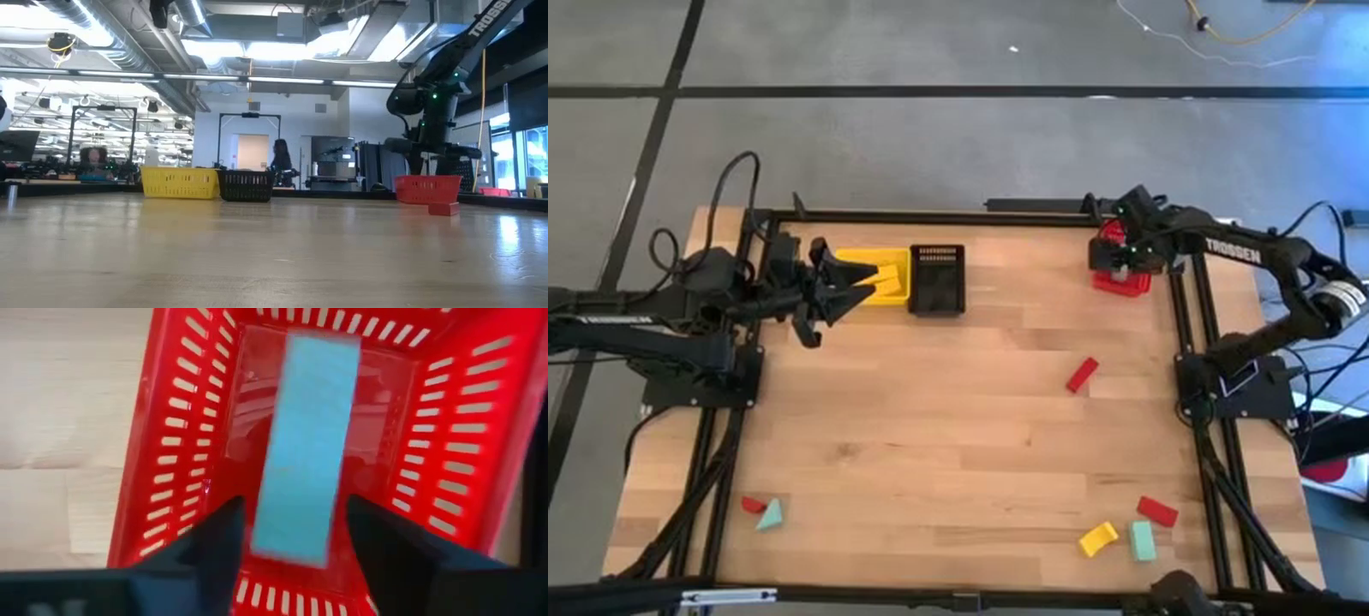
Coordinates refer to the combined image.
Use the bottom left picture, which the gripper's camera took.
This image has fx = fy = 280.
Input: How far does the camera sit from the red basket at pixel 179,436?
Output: approximately 0.101 metres
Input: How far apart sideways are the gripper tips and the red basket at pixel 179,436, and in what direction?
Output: 0.045 metres left
